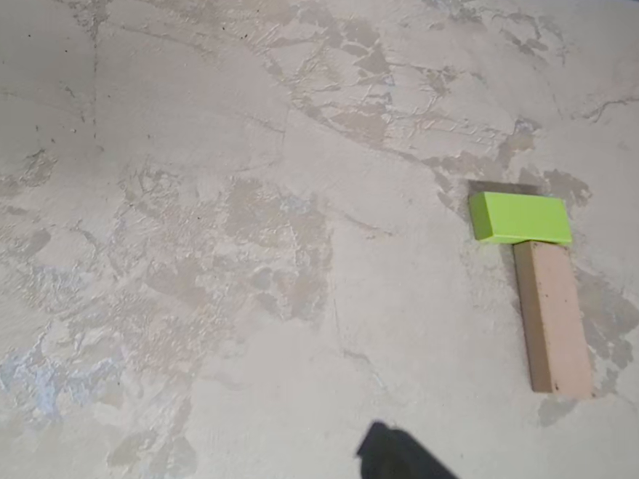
Seen from the camera, the spot at pixel (634, 344) lies at a depth of forty-two centimetres.
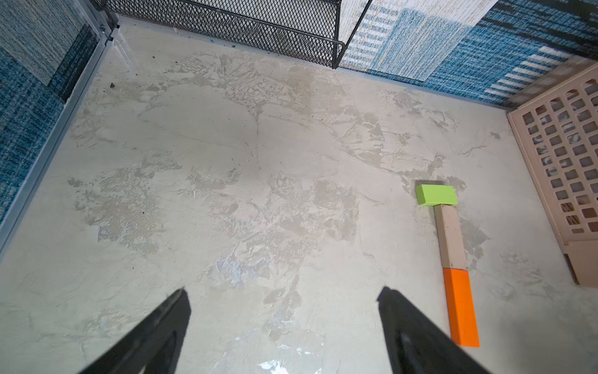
Seen from the camera, the spot at pixel (515, 279) lies at a depth of thirty-three centimetres.
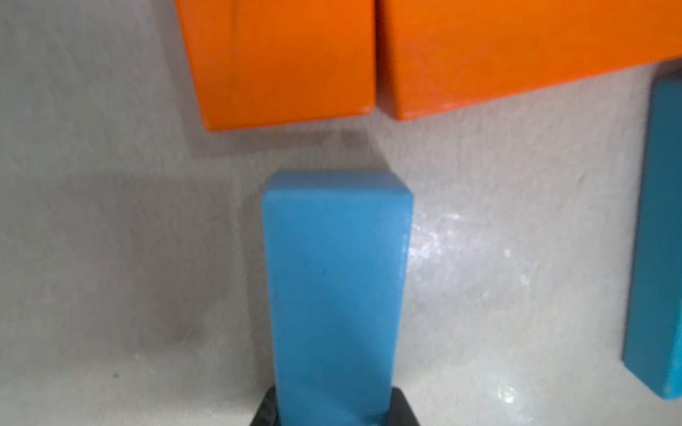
Seen from the camera, the spot at pixel (663, 81) lies at a depth of seven centimetres.
